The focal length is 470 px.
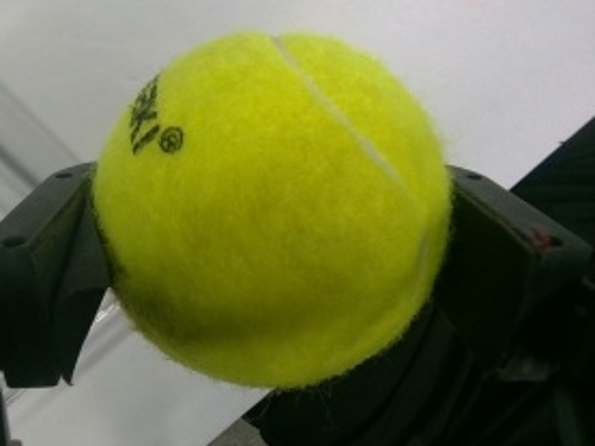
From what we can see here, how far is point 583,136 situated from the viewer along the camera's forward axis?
0.338 meters

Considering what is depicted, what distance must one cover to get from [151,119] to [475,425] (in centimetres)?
32.3

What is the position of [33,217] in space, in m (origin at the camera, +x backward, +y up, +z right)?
(-0.075, 0.001, -0.045)

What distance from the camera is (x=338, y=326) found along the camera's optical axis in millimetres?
79

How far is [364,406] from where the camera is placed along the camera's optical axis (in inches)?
12.51

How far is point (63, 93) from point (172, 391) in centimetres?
15.3

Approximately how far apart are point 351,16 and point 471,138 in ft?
0.292

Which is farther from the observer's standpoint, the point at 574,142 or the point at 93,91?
the point at 574,142

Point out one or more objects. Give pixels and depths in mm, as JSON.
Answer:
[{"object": "yellow tennis ball", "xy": [271, 209], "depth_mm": 71}]

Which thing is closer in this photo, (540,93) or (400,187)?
(400,187)

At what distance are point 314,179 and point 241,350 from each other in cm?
3.2

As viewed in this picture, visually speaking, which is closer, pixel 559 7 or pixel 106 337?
pixel 106 337

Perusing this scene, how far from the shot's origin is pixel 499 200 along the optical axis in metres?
0.095

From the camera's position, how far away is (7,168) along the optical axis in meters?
0.180

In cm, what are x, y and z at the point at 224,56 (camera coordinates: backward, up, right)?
(-7.7, 2.8, -1.2)

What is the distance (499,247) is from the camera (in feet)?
0.282

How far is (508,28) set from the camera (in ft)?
0.780

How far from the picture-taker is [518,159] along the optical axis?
26.1cm
